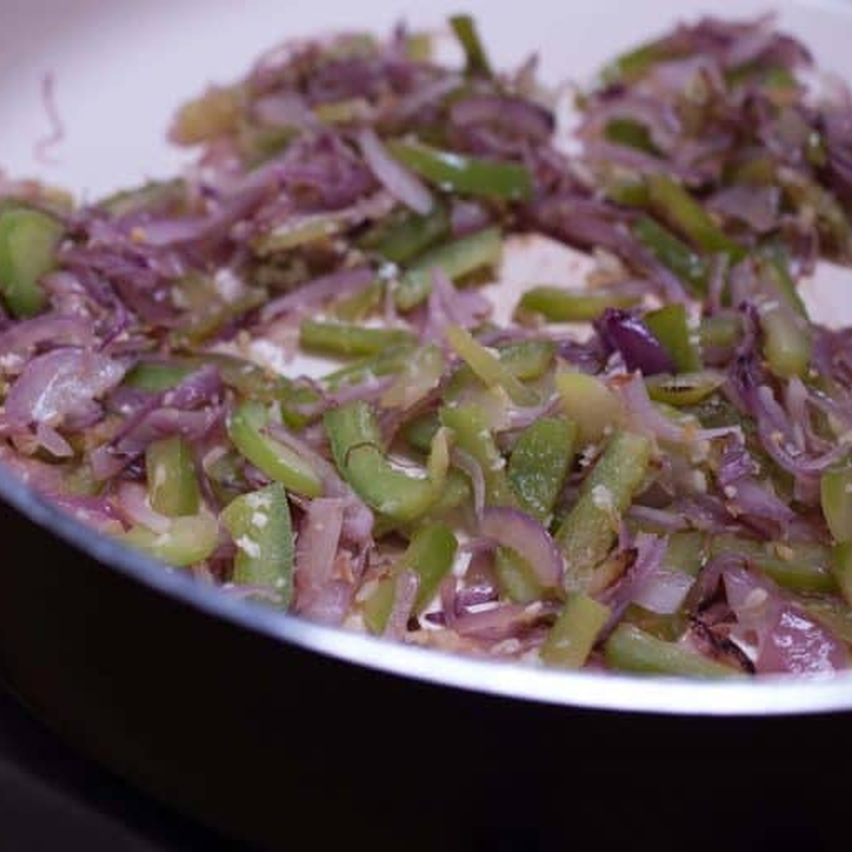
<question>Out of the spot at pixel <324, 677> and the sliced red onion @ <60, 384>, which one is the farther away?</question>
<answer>sliced red onion @ <60, 384></answer>
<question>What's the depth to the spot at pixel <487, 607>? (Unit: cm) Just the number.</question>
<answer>45.5</answer>
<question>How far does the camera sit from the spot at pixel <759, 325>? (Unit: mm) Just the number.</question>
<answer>514</answer>
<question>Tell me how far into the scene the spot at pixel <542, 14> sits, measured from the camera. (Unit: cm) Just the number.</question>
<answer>61.7</answer>
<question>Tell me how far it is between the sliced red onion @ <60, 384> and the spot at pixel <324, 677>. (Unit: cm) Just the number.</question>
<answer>15.1</answer>
